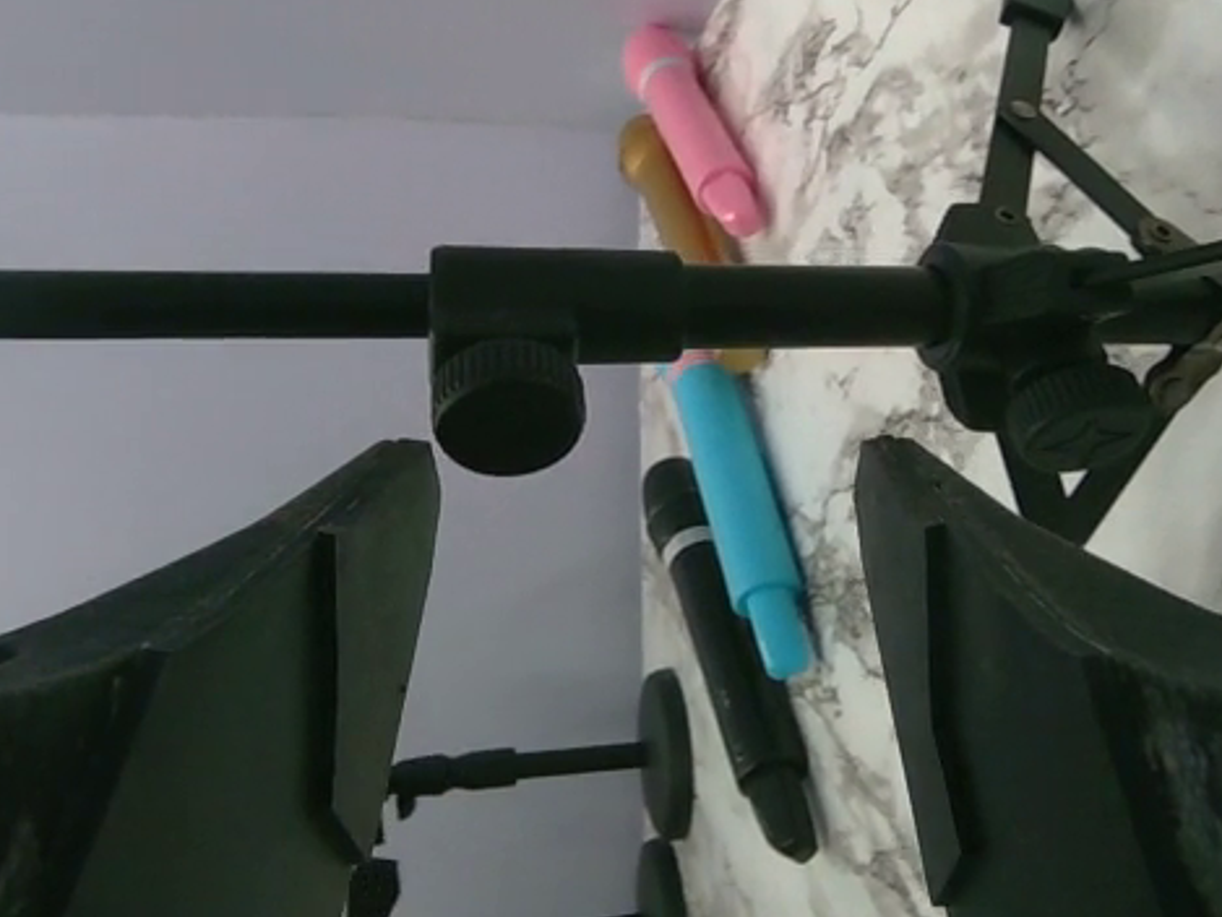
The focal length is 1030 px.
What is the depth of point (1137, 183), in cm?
23.5
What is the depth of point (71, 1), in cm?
60.1
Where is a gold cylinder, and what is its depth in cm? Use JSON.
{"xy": [686, 227], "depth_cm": 56.6}
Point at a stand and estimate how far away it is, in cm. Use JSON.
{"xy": [1009, 316], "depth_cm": 16.6}
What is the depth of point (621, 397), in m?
0.880
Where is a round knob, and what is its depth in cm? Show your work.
Location: (506, 394)
Opposite edges: (433, 407), (584, 407)
Size in the image = 584 - 433 = 151 px
Physical size ≈ 2.1 cm
Distance from the camera = focal length · physical size / size in the image = 1030 · 2.1 / 151 = 14.3 cm
